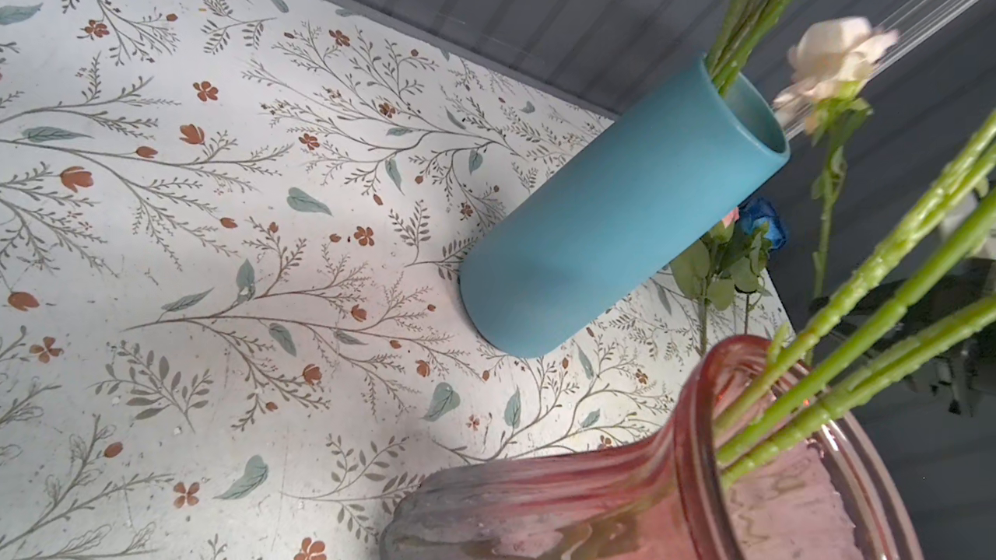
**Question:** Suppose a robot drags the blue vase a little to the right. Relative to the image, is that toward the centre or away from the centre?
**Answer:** Away from the centre

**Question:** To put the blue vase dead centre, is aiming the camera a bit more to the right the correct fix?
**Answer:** Yes

